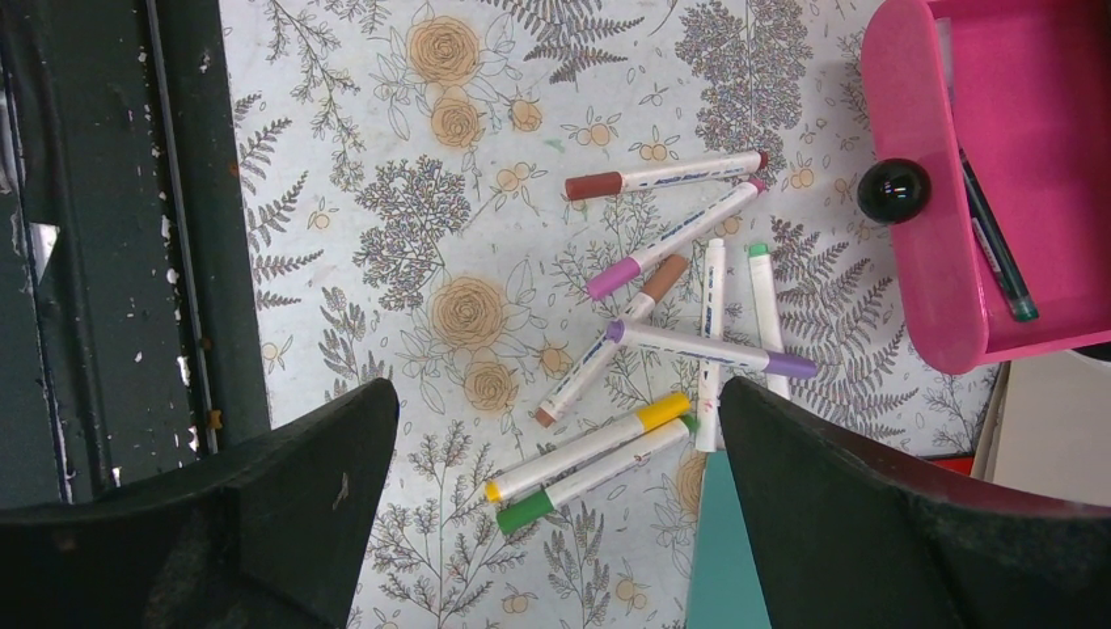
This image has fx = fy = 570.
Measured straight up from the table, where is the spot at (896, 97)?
Its height is 3.2 inches.
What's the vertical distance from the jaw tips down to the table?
The tips are 6.6 inches up.
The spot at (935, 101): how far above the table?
It's 4.0 inches up.
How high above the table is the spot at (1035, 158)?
Its height is 3.0 inches.
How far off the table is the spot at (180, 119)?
Its height is 0.0 inches.
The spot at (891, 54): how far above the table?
It's 3.3 inches up.
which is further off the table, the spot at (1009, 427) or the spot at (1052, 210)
The spot at (1052, 210) is higher.
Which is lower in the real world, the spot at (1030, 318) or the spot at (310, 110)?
The spot at (310, 110) is lower.
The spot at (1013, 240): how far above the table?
It's 2.9 inches up.
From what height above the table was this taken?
The camera is at 12.4 inches.
